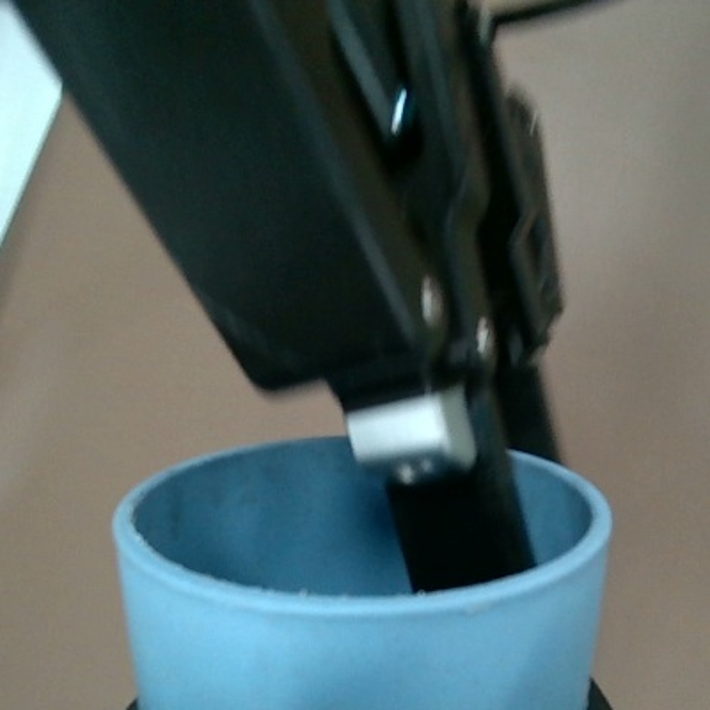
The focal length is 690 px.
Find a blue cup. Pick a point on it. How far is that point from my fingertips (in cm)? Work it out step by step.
Where the fingertips would meet: at (379, 693), depth ≈ 16.4 cm
Blue cup: at (329, 709), depth ≈ 8.7 cm
Forward = object depth - fingertip depth = 8.7 - 16.4 = -7.7 cm
Right of the fingertips ≈ -0.2 cm
Down from the fingertips ≈ -2.7 cm
Straight-line distance = √(forward² + right² + down²) = √((-7.7)² + (-0.2)² + (-2.7)²) = 8.2 cm
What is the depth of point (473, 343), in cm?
11.0
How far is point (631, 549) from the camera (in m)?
0.527
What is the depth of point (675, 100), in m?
0.566
